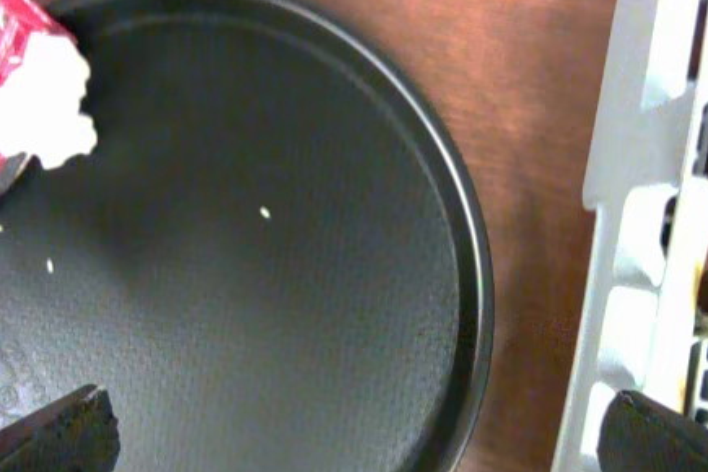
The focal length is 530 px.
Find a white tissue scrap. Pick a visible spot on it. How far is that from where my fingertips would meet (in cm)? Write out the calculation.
Where the fingertips would meet: pixel (357, 417), depth ≈ 9.5 cm
White tissue scrap: pixel (43, 127), depth ≈ 28.9 cm
Forward = object depth - fingertip depth = 28.9 - 9.5 = 19.4 cm
Right of the fingertips ≈ -17.4 cm
Down from the fingertips ≈ -8.8 cm
Total distance = √(forward² + right² + down²) = √(19.4² + (-17.4)² + (-8.8)²) = 27.5 cm
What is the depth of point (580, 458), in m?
0.215
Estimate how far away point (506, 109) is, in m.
0.287
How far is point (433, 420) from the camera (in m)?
0.280
